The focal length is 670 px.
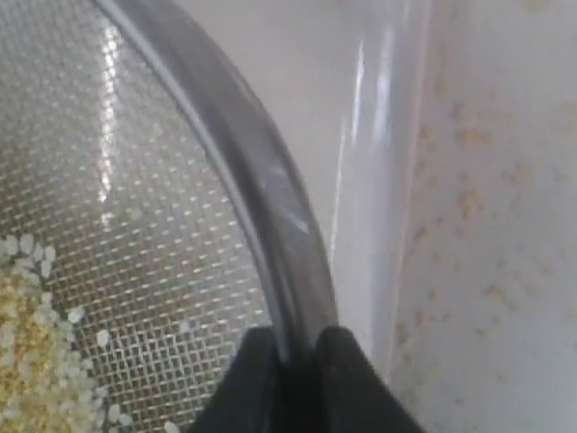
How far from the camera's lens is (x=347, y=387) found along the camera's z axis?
0.09 metres

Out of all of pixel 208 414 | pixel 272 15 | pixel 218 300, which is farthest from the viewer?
pixel 272 15

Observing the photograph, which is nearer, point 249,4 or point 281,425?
point 281,425

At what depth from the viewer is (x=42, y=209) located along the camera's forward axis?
0.524 feet

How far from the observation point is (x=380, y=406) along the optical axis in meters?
0.09

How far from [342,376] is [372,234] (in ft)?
0.26

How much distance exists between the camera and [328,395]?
0.09 metres

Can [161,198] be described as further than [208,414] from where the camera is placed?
Yes

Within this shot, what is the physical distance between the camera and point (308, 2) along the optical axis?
161 mm

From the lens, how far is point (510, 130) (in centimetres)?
15.6

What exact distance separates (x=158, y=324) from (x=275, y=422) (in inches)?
2.69

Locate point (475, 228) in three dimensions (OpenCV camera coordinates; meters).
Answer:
(0.045, 0.003, 0.163)

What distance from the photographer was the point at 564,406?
0.548 feet

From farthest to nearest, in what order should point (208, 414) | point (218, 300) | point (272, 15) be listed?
point (272, 15) > point (218, 300) > point (208, 414)

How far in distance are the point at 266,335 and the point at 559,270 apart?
0.08 metres

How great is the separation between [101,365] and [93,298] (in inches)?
0.63

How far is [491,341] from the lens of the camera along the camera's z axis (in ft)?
0.55

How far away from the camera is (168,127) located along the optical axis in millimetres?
141

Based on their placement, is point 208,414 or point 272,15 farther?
point 272,15

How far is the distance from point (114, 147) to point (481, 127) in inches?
3.31

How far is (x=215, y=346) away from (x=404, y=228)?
56 millimetres

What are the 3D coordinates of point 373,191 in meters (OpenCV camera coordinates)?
(0.021, -0.006, 0.167)

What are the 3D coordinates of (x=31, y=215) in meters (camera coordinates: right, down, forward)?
(-0.061, 0.000, 0.161)
